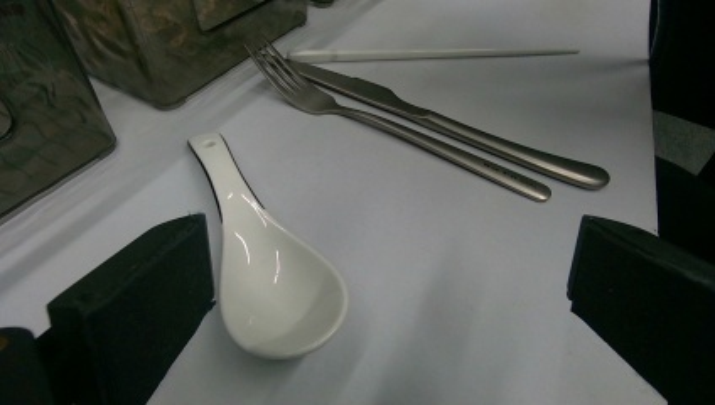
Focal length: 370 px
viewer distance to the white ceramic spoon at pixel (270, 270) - 15.2 cm
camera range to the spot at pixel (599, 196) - 20.2 cm
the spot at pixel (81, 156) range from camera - 17.3 cm
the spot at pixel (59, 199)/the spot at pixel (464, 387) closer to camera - the spot at pixel (464, 387)
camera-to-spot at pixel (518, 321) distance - 15.1 cm
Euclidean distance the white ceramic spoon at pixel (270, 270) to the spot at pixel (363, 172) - 7.4 cm
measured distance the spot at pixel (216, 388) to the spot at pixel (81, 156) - 12.9 cm
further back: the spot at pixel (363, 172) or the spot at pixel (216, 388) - the spot at pixel (363, 172)
